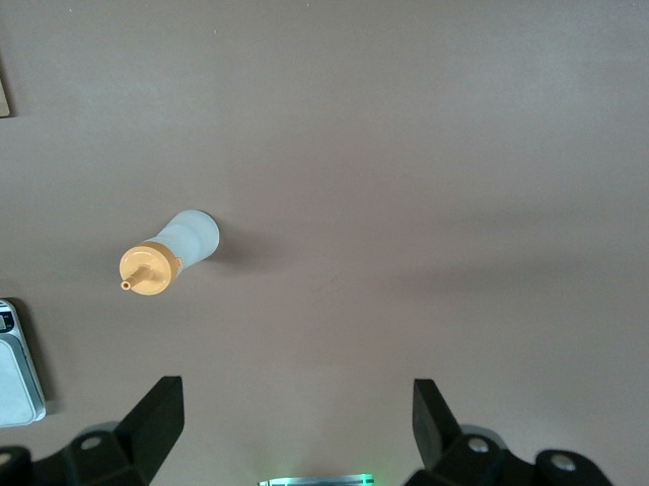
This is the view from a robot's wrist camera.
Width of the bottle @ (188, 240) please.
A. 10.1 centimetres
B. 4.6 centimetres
B
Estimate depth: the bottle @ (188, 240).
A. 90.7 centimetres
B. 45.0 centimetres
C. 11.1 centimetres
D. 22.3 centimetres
B
